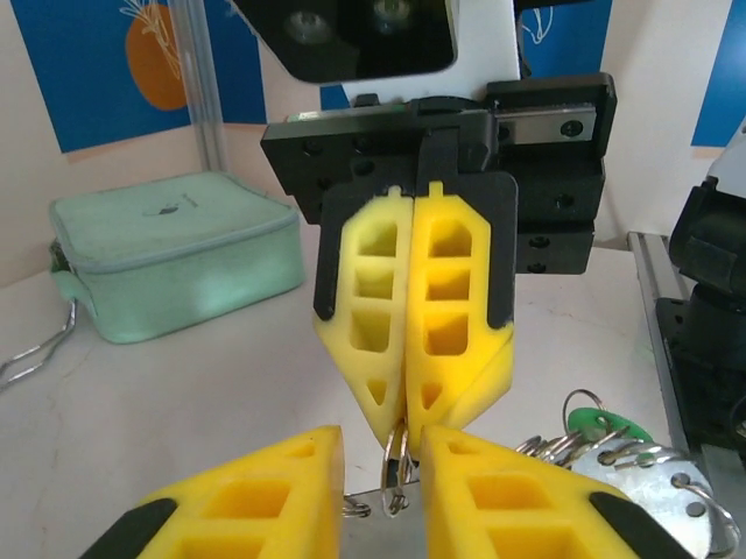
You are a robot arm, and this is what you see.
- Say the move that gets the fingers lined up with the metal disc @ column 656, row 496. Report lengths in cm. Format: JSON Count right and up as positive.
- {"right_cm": 6.1, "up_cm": -1.4}
